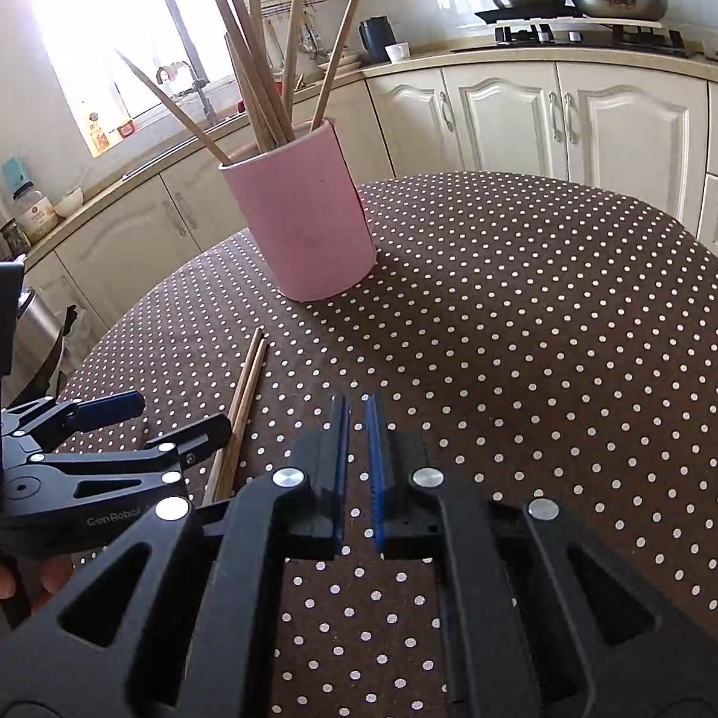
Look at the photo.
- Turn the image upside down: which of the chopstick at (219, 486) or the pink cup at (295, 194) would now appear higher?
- the chopstick
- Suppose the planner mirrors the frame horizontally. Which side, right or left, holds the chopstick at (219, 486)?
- right
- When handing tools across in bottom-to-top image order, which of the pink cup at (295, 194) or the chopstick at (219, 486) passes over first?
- the chopstick
